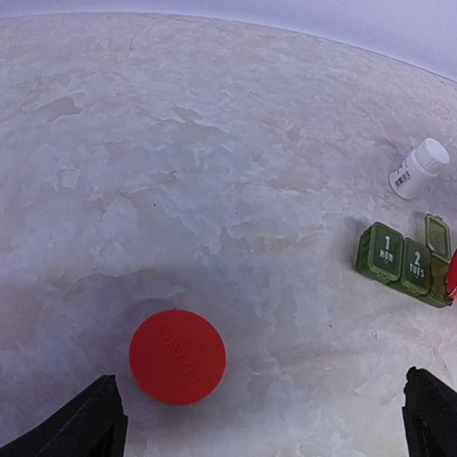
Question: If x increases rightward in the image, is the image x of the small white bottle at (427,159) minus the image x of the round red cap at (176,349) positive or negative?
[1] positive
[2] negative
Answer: 1

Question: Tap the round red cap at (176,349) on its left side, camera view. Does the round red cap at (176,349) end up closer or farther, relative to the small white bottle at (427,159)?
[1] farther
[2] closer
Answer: 2

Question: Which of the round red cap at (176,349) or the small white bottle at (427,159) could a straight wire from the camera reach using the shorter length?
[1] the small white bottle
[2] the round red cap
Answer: 2

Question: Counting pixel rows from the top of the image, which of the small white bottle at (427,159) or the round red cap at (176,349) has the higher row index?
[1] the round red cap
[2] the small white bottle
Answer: 1

